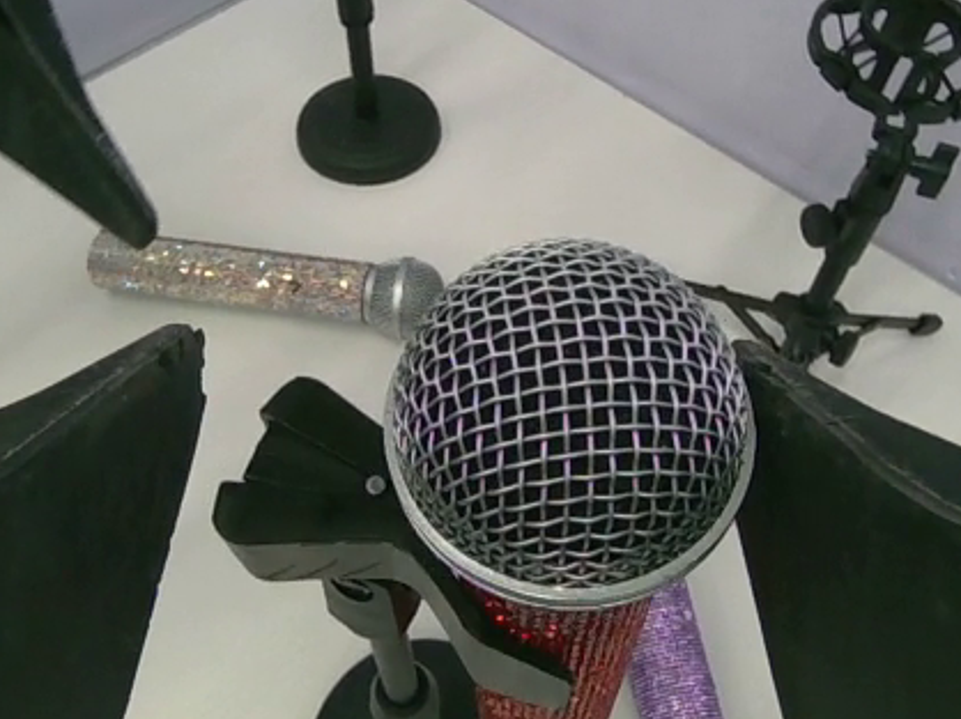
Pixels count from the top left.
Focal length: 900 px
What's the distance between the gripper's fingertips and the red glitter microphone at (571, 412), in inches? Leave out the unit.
1.3
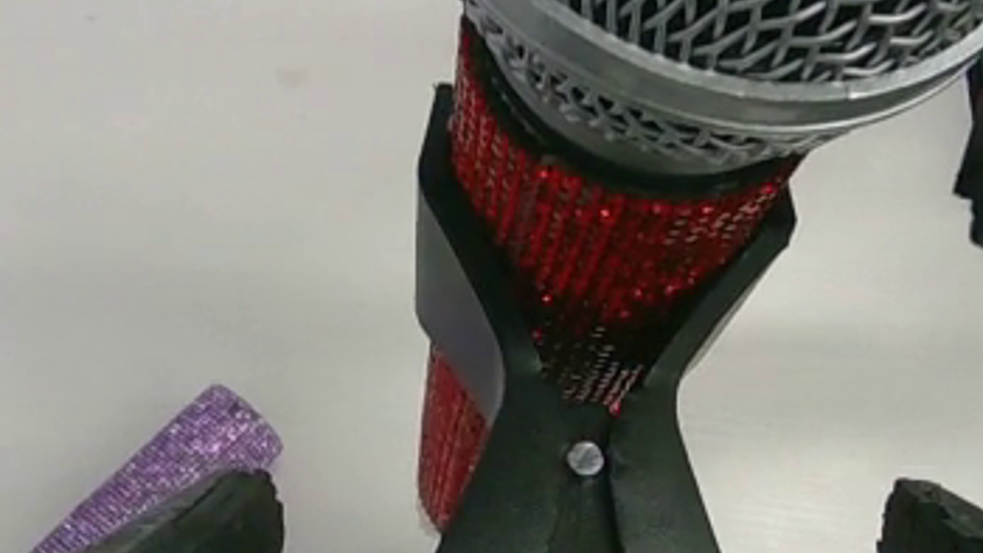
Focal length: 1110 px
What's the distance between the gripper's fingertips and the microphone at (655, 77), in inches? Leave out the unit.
3.2
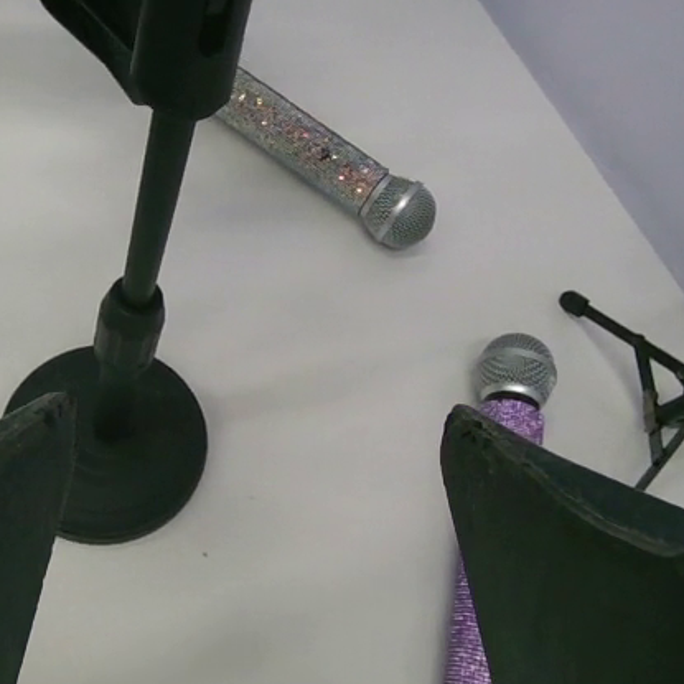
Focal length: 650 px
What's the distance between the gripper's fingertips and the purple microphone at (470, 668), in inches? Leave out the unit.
9.7
